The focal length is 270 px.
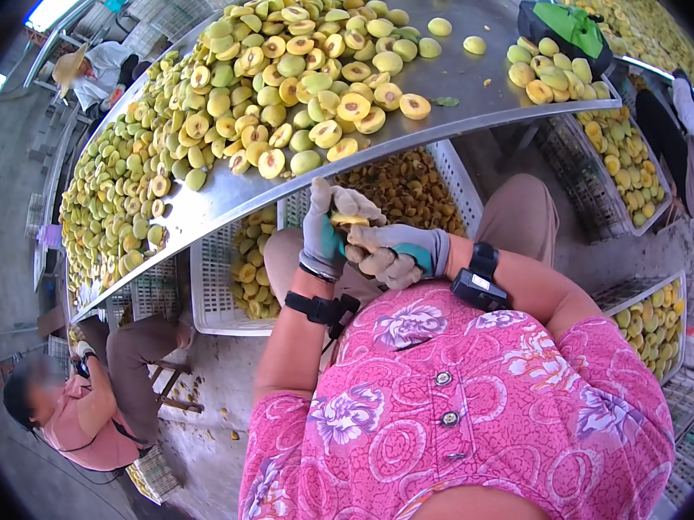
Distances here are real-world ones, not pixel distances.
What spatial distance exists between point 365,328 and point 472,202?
1.365ft

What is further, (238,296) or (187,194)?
(238,296)

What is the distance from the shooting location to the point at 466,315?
289 millimetres

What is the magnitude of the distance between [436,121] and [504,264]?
0.329m

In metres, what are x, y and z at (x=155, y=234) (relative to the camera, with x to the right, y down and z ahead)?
(-0.535, -0.074, 0.602)

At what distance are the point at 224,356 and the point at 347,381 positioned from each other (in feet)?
3.265

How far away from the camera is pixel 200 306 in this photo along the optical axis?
0.748 metres

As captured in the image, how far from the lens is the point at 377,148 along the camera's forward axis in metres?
0.416

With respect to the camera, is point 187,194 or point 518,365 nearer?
point 518,365

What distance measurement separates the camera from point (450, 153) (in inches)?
22.34

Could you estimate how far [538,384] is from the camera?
148mm

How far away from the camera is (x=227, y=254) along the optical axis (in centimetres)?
90.7

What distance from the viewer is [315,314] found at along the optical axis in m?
0.370

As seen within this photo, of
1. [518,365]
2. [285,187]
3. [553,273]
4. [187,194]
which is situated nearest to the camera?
[518,365]

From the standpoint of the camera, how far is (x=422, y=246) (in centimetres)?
33.7

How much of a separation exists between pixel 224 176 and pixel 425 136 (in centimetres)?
47.0

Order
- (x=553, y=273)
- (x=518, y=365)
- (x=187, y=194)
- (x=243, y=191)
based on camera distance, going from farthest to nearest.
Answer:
(x=187, y=194) → (x=243, y=191) → (x=553, y=273) → (x=518, y=365)

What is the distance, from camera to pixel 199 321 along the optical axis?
0.730 m

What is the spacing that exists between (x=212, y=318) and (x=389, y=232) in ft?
2.341

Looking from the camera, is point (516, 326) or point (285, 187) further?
point (285, 187)

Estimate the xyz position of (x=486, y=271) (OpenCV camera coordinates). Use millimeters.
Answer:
(178, 15, 309)

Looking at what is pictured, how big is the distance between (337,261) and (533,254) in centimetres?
34.3

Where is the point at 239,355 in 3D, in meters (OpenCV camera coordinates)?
(-0.450, 0.393, 0.992)
